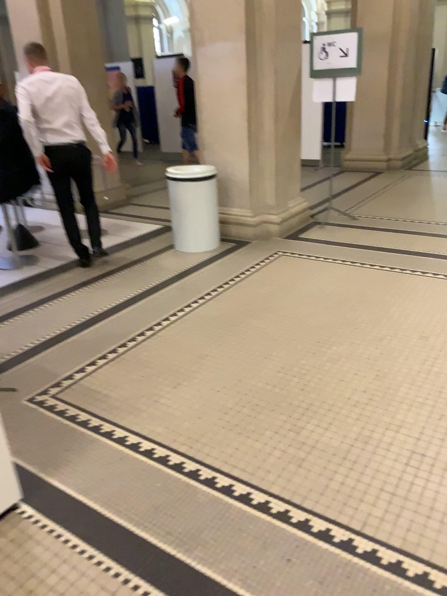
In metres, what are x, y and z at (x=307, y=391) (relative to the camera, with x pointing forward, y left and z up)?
(2.45, -0.41, -0.47)

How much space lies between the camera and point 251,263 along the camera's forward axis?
166 inches

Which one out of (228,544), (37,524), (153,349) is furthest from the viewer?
(153,349)

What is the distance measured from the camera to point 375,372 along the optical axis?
2.57 m

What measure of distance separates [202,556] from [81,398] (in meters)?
1.13

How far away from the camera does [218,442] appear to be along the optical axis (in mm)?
2133

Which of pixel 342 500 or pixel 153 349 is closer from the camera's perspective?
pixel 342 500

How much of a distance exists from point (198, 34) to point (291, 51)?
856 millimetres

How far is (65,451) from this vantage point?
212 cm

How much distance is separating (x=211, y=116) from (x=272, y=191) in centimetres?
91

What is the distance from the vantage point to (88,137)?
4.01 m

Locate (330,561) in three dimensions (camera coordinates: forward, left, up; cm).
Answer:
(158, -34, -84)

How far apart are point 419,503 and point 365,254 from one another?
111 inches

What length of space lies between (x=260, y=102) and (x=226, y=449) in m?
3.44

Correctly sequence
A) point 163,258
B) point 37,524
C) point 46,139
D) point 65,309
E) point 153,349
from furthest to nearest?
point 163,258 > point 46,139 > point 65,309 > point 153,349 > point 37,524

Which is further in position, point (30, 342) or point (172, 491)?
point (30, 342)

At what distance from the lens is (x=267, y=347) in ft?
9.43

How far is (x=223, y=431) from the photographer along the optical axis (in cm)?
220

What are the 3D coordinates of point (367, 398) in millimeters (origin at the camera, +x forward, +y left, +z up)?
(2369, -683, -485)

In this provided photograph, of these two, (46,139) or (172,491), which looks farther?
(46,139)

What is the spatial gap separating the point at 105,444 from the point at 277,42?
3.78 m

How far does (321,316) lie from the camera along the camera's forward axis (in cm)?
321

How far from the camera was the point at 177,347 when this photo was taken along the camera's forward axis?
2.91 meters
